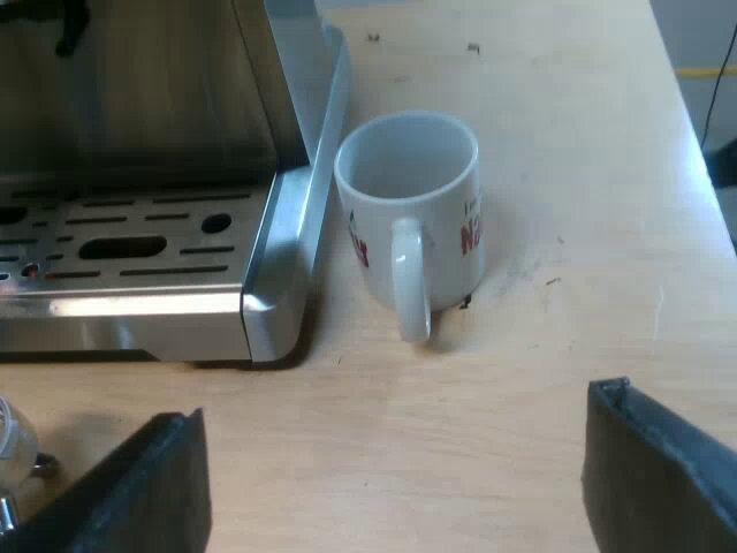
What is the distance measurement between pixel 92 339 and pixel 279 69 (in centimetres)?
19.5

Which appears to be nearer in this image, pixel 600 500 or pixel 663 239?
pixel 600 500

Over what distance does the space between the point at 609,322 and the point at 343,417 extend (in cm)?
16.4

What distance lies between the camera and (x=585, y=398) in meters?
0.38

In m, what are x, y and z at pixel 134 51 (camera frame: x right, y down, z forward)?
(-0.145, -0.142, 0.422)

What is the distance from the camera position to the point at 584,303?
42.4 cm

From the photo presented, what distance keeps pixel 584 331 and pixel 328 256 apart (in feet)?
0.58

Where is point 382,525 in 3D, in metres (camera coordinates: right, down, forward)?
(0.002, 0.117, 0.351)

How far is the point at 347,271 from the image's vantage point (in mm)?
472

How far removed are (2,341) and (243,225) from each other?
0.525ft

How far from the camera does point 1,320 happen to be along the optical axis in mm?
417

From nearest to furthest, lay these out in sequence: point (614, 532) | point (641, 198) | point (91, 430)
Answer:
point (614, 532) < point (91, 430) < point (641, 198)

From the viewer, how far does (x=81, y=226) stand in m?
0.45

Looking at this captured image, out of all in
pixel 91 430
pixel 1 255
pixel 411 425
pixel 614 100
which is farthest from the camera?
pixel 614 100

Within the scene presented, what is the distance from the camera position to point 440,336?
42.4 cm

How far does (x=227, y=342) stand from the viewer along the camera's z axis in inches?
15.95

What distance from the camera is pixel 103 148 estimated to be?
47.7 centimetres

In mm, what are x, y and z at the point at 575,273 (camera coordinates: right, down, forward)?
(123, -10, 441)

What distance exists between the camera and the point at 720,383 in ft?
1.23

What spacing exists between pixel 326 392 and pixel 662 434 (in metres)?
0.33

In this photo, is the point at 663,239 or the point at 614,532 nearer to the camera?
the point at 614,532

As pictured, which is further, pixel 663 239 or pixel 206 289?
pixel 663 239

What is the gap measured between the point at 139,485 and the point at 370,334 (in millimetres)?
347
